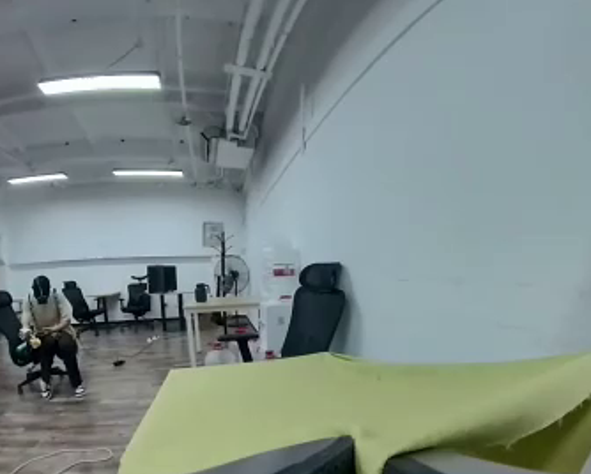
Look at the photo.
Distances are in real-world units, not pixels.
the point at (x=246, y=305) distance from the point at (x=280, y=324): 0.90 m
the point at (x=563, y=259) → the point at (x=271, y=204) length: 3.10 m
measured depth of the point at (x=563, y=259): 0.40 m
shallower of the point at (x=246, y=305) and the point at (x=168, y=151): the point at (x=246, y=305)
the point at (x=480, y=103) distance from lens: 0.67 m
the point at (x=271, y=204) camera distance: 3.35 m
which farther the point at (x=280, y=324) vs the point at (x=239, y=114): the point at (x=239, y=114)
